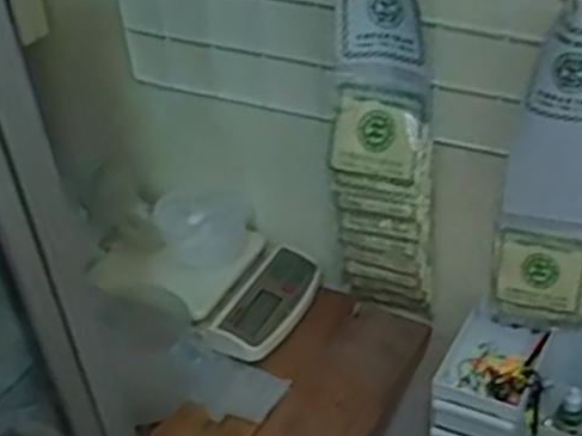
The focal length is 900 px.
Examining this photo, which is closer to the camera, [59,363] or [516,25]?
[59,363]

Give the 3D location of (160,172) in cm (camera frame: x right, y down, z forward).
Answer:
(-14.1, -4.8, 102.0)

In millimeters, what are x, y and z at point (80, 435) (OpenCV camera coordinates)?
(-130, 136, 567)

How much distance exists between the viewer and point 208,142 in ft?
3.232

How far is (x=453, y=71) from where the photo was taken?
0.804 meters

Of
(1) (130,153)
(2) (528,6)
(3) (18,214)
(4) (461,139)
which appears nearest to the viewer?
(3) (18,214)

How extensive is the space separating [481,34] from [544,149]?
0.378 ft

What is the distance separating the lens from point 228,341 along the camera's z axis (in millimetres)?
902

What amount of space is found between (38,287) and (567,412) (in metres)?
0.553

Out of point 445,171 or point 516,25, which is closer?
point 516,25

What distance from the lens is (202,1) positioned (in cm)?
89.6

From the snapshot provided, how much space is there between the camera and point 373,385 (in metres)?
0.907

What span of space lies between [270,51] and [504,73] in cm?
23.1

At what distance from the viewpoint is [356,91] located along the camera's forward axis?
853 millimetres

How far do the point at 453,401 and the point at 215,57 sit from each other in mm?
412

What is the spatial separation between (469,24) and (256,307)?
1.159ft

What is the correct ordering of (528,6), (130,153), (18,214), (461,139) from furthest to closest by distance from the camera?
(130,153) > (461,139) > (528,6) > (18,214)

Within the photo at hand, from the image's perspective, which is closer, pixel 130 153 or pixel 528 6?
pixel 528 6

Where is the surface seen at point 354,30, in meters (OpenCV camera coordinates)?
(0.057, -0.165, 0.818)

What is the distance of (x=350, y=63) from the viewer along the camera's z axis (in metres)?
0.842

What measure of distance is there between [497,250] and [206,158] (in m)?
0.333

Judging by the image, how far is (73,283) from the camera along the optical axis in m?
0.556

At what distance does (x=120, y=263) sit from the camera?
96.8cm
